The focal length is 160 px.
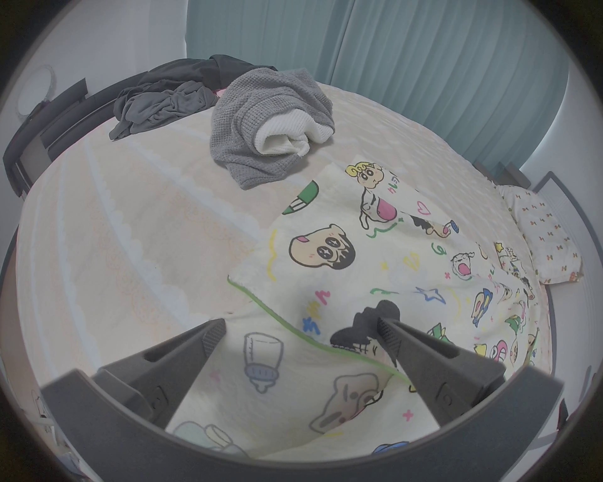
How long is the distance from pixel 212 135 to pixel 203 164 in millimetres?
35

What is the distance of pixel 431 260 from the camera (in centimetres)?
12.8

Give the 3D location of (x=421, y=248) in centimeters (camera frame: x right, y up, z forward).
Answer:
(11.5, -0.7, 13.2)

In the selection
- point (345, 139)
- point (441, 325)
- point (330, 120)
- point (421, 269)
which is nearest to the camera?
point (441, 325)

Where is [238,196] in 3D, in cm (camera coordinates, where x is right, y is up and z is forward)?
(-5.7, 4.1, 14.4)

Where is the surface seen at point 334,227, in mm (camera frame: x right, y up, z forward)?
(28, 11, 131)

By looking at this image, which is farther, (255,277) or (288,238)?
(288,238)

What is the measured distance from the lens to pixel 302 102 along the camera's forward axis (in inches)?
6.32

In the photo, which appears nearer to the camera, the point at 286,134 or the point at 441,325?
the point at 441,325

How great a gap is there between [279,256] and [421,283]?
0.12 meters

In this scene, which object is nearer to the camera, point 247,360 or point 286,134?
point 247,360

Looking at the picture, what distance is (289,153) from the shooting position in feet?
0.52

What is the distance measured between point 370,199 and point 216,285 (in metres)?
0.13

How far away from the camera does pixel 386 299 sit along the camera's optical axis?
103 millimetres

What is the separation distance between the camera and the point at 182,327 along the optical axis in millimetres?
79

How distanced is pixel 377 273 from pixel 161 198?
8.03 inches

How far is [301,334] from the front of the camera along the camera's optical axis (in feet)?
0.26

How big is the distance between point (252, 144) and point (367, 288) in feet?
0.51

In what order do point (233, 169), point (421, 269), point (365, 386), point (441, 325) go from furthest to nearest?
1. point (233, 169)
2. point (421, 269)
3. point (441, 325)
4. point (365, 386)

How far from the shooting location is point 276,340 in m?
0.08

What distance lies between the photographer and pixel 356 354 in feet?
0.24

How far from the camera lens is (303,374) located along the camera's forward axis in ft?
0.24

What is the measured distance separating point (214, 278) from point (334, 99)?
2.271ft
